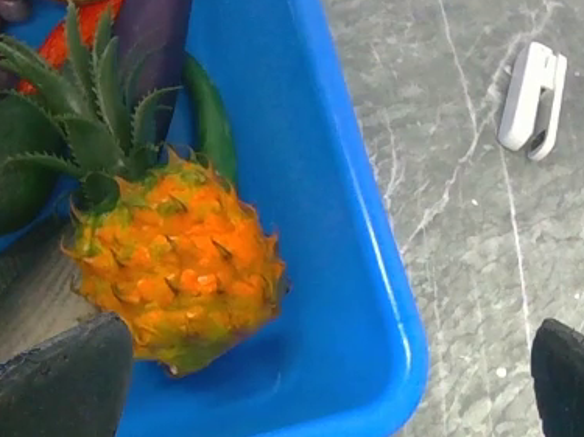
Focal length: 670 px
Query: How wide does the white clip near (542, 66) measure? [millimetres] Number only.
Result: 45
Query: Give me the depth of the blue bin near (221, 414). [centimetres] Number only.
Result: 39.1
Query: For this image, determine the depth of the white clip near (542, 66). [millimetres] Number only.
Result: 558
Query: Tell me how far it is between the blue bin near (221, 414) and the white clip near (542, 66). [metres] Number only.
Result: 0.380
